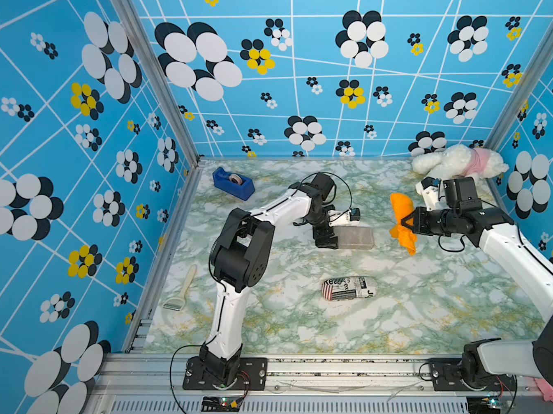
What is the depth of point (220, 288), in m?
0.58
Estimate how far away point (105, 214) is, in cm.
77.4
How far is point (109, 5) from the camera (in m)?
0.78
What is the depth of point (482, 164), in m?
1.08
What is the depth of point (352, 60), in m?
0.96
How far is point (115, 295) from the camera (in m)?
0.81
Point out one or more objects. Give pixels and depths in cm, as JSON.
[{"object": "newspaper print eyeglass case", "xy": [339, 288], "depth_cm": 86.1}, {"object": "blue tape dispenser", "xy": [242, 188], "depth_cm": 106.1}, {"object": "aluminium front rail", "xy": [124, 386], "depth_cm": 74.5}]
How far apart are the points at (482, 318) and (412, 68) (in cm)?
76.9
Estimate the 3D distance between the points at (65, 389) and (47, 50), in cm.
71.5
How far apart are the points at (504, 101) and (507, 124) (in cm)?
8.6
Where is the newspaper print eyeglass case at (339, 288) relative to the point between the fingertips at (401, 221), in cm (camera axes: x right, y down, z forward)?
-17.2, 19.1, 2.1
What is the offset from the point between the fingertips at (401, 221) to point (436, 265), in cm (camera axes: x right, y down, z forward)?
13.5, 14.7, 10.3
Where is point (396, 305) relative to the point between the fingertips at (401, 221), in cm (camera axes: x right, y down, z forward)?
-0.9, 24.1, 2.4
